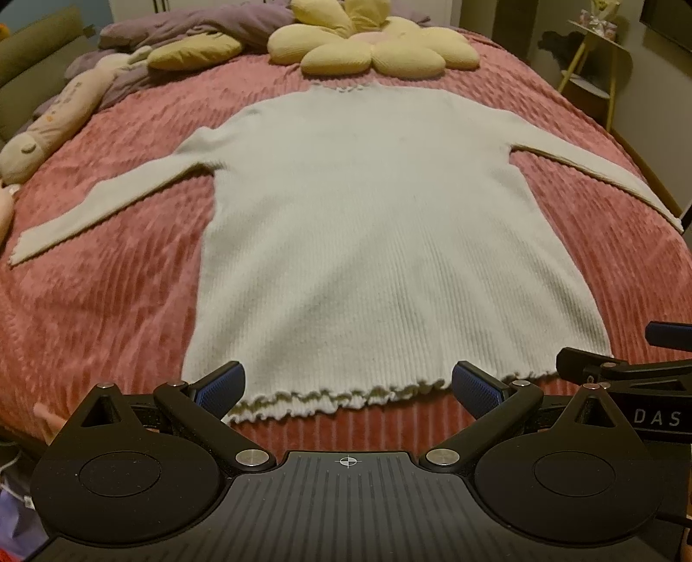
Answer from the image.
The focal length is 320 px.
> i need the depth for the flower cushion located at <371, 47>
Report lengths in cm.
About 59.2 cm
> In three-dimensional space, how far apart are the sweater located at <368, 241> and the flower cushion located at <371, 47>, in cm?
About 58.9 cm
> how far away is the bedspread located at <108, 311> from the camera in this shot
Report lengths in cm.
About 28.5 cm
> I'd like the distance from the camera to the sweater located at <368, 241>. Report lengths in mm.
About 295 mm
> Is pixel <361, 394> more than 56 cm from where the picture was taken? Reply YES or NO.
NO
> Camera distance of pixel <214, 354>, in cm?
About 24.0 cm
